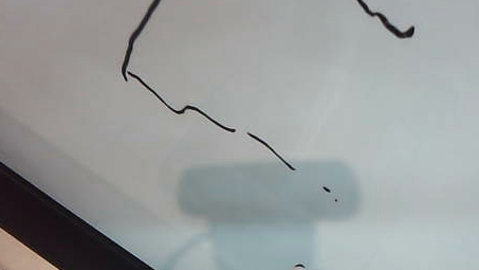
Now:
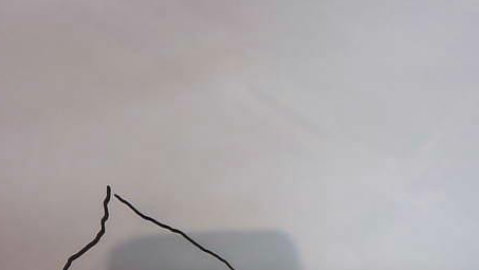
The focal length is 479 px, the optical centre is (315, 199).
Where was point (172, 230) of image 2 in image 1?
out of view
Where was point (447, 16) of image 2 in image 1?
out of view
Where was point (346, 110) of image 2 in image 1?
out of view
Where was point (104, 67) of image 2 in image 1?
out of view
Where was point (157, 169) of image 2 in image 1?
out of view
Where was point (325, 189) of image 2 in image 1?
out of view
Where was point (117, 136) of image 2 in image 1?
out of view
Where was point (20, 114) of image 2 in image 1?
out of view
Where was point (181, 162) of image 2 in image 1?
out of view
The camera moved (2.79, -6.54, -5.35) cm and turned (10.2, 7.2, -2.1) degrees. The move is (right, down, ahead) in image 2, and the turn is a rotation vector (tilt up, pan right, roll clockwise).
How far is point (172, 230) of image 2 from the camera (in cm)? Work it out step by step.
In image 1: out of view, so can't triangulate
Estimated depth ≈ 20.6 cm
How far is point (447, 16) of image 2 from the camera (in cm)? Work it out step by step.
In image 1: out of view, so can't triangulate
Estimated depth ≈ 12.9 cm
